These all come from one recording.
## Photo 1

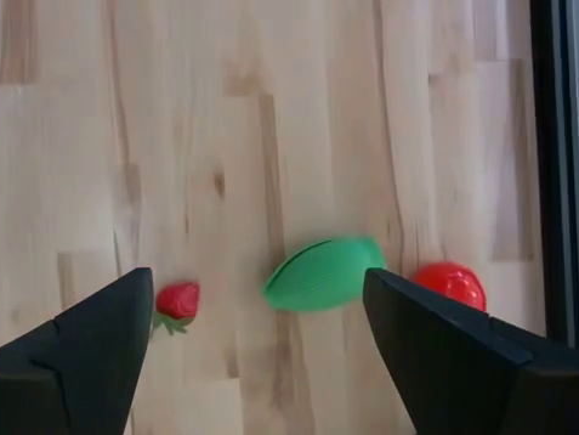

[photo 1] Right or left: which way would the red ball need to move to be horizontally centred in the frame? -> left
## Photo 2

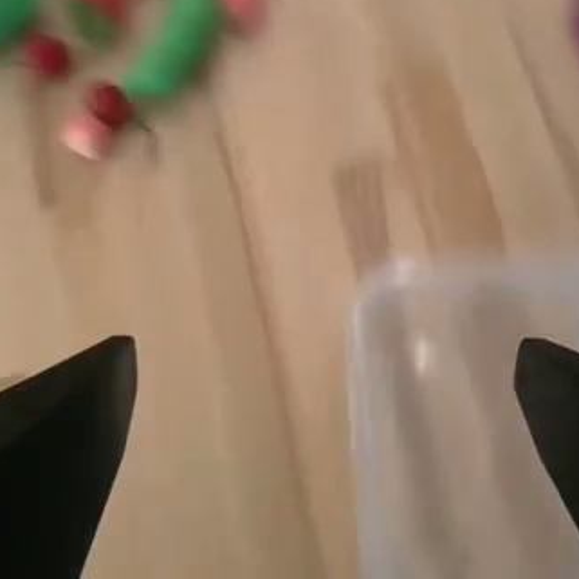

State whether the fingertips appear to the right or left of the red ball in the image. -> right
